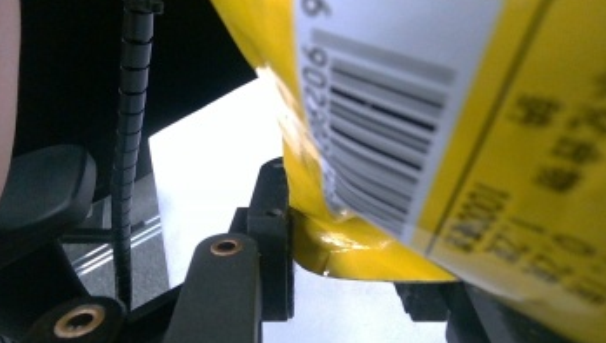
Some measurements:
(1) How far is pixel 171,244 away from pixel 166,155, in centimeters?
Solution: ~10.6 cm
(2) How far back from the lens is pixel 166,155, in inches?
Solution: ~14.2 in
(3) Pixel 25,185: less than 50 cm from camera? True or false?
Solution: true
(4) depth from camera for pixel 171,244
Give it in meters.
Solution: ~0.289 m
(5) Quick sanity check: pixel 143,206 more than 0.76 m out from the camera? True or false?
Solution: true
